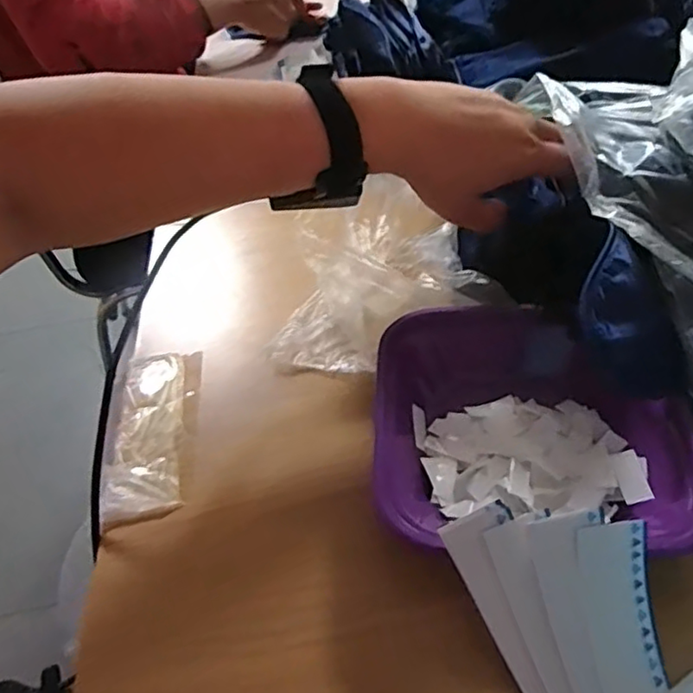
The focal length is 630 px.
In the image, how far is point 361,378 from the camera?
1.499 feet

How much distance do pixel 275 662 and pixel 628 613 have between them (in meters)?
0.181

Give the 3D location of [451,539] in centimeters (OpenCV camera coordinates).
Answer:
(5.2, 9.5, 30.7)

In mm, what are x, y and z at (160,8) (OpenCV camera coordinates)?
(-248, -451, 852)

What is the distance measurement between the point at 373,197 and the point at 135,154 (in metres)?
0.256

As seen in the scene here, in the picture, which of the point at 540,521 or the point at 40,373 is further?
the point at 40,373

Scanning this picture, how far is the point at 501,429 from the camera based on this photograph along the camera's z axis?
407 millimetres

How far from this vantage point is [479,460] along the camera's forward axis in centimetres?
39.1

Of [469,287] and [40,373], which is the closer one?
[469,287]

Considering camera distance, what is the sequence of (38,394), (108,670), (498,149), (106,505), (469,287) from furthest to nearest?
(38,394)
(469,287)
(498,149)
(106,505)
(108,670)

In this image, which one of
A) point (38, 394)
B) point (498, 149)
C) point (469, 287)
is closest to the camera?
point (498, 149)

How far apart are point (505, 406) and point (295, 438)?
0.144 meters

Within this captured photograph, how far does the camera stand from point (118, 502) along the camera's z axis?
1.294 ft

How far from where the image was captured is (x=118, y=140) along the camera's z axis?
13.68 inches

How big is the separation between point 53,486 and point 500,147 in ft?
4.209

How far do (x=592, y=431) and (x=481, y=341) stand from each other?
0.105 m

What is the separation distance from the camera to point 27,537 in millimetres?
1291

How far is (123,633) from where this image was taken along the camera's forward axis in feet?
1.130

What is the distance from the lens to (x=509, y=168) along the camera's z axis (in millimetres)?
443

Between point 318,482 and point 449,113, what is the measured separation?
26.2cm

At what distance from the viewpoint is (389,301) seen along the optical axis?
1.652ft

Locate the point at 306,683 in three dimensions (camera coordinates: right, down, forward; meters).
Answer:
(-0.020, 0.171, 0.316)
